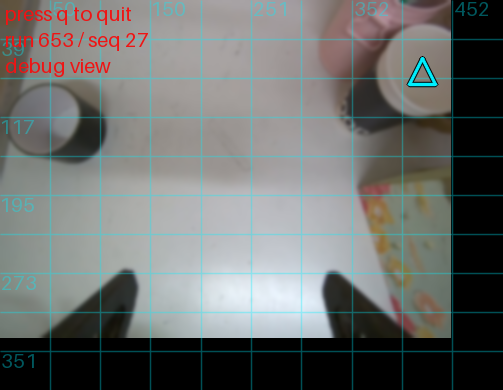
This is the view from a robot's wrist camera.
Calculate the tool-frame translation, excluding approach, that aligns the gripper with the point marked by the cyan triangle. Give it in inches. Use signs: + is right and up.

[7.6, 3.4]

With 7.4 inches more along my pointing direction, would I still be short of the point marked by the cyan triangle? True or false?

False

